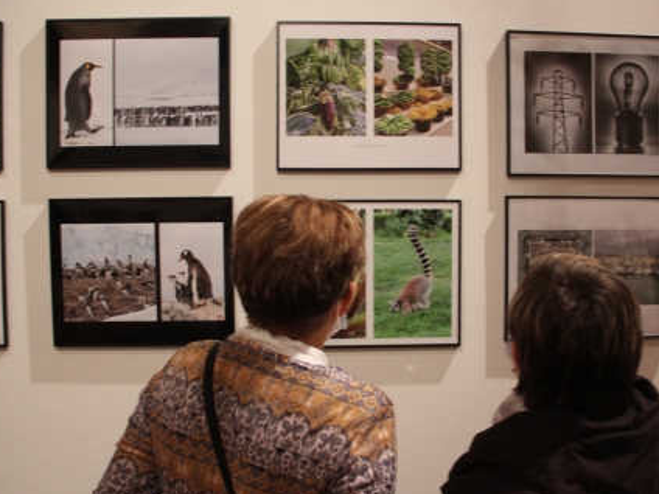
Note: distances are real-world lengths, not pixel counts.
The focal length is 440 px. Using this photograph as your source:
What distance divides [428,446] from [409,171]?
0.79 m

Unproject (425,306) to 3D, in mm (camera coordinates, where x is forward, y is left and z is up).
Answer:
(1245, -277, -172)

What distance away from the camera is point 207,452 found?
24.9 inches

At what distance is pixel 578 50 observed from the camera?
1.23 m

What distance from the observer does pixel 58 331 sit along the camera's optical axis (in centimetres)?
131

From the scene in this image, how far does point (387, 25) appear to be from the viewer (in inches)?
49.2

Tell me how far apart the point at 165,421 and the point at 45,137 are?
1030mm

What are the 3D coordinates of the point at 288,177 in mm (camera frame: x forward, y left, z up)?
(1267, 110, 193)

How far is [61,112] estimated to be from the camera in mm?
1314

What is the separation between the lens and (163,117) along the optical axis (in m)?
1.29

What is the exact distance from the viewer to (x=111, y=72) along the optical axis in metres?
1.30

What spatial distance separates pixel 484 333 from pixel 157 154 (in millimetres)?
1055

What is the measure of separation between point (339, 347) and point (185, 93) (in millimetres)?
830

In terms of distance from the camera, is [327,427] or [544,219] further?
[544,219]

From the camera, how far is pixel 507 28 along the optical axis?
1249 millimetres

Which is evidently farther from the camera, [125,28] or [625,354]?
[125,28]

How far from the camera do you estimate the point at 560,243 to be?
122 centimetres

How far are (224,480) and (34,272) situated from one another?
40.1 inches

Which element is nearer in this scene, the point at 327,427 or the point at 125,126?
the point at 327,427

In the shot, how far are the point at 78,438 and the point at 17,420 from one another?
18cm

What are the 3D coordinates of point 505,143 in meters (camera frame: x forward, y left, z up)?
(1.25, -0.51, 0.30)
